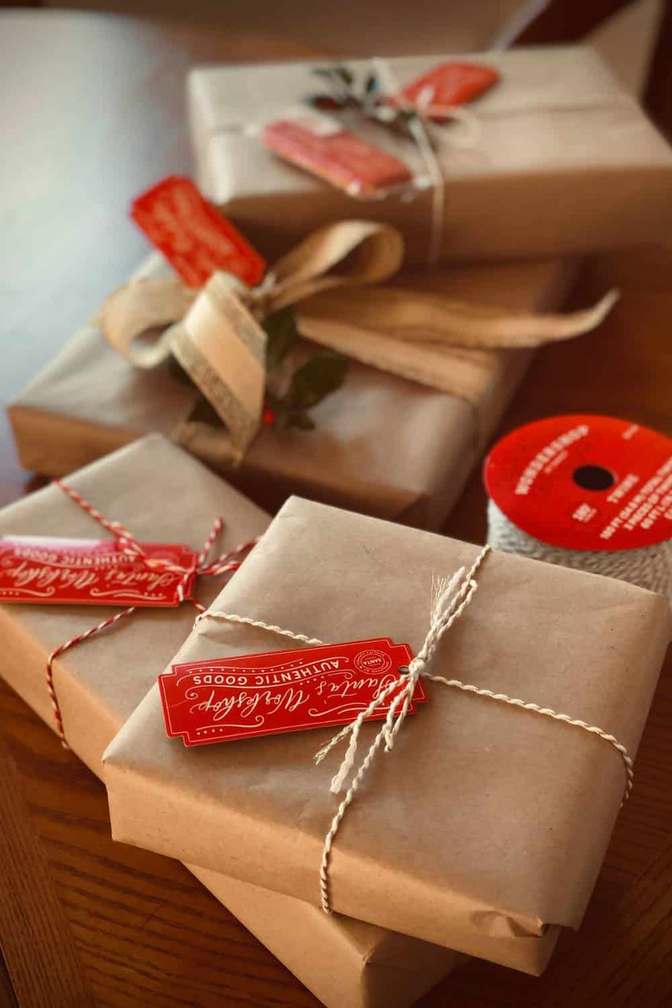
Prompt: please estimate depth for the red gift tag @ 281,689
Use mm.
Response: ~537 millimetres.

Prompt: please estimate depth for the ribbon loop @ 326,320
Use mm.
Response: ~794 millimetres.

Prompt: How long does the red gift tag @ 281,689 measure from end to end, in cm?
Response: ~8.7 centimetres.

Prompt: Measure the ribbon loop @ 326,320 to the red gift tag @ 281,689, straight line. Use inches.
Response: ~11.8 inches.

